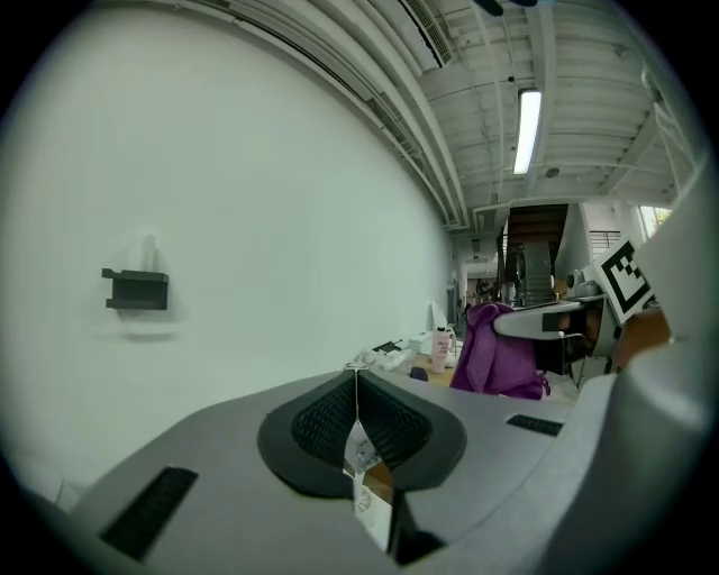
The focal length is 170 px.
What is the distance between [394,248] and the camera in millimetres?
1330

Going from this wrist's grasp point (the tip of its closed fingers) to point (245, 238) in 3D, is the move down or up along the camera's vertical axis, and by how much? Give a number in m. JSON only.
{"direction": "up", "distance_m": 0.220}

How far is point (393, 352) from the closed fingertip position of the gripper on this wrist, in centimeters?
104.3

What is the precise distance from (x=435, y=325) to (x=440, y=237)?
1.671 m

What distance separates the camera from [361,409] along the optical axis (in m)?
0.096

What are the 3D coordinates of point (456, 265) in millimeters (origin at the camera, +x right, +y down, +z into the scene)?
(2441, -569, 3835)

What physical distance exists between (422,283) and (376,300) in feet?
3.276

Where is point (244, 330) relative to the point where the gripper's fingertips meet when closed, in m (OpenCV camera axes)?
(-0.381, 0.086, 0.380)

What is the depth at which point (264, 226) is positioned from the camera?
54.2 cm

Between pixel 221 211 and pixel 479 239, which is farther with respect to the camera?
pixel 479 239

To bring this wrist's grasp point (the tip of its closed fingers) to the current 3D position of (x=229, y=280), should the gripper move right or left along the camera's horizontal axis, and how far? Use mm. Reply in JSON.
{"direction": "left", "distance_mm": 408}

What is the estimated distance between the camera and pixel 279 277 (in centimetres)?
59.3

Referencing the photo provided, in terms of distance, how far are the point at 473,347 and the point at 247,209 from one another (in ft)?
2.276

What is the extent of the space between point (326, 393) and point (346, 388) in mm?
18

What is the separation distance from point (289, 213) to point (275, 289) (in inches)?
11.99

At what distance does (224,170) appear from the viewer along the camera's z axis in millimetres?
407

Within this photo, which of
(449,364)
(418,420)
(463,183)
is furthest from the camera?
(463,183)

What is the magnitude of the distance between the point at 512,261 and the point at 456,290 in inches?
64.52

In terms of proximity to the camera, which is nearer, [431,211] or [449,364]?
[449,364]

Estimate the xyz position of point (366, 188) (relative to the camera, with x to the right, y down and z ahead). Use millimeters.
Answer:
(60, -677, 1043)

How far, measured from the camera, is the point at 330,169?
0.789 meters

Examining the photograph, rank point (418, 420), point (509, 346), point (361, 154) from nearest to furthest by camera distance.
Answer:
point (418, 420), point (509, 346), point (361, 154)

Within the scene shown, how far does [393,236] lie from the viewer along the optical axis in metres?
1.324

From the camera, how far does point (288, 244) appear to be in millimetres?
621

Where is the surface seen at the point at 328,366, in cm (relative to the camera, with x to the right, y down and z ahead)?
(-14.2, 37.9, 77.3)

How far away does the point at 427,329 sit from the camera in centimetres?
200.3

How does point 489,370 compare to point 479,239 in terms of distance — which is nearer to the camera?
point 489,370
